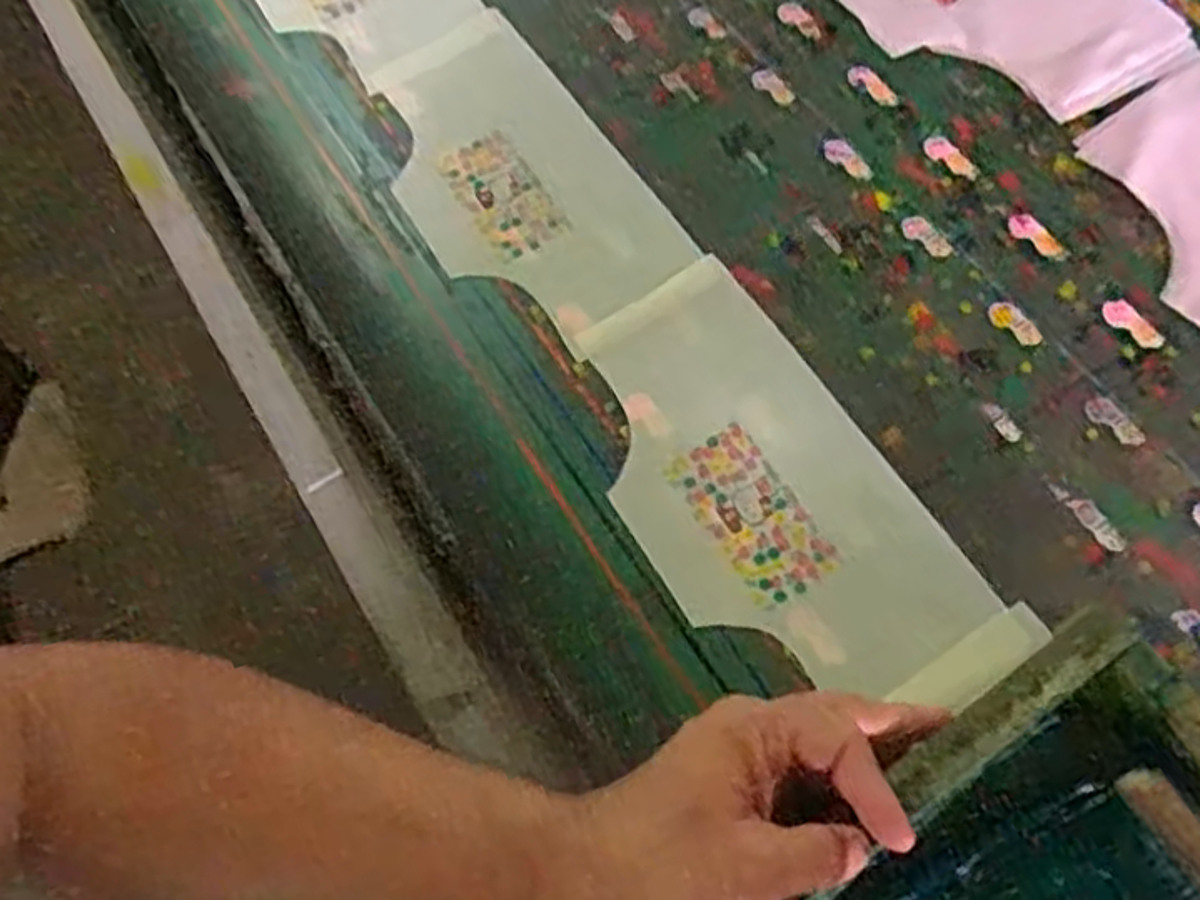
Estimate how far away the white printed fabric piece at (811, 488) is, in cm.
55.2
